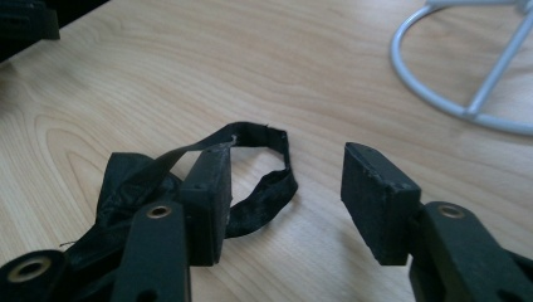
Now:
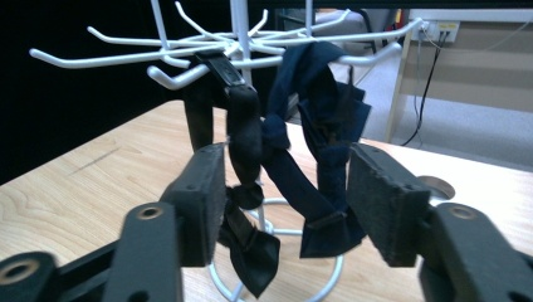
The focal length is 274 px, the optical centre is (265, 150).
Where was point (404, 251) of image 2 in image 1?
on the gripper
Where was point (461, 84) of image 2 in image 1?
out of view
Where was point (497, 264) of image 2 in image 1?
on the gripper
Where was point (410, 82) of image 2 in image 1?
out of view
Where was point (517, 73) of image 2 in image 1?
out of view
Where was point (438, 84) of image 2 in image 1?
out of view
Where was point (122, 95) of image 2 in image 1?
out of view
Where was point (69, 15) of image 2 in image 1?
out of view
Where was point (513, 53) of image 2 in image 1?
out of view
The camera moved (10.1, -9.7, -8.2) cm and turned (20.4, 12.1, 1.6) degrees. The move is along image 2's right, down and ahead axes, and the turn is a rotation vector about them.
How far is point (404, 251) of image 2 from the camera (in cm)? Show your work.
Match in image 1: it moves with the camera, so can't triangulate
Estimated depth ≈ 7.6 cm
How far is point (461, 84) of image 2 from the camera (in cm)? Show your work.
Match in image 1: out of view, so can't triangulate
Estimated depth ≈ 121.1 cm
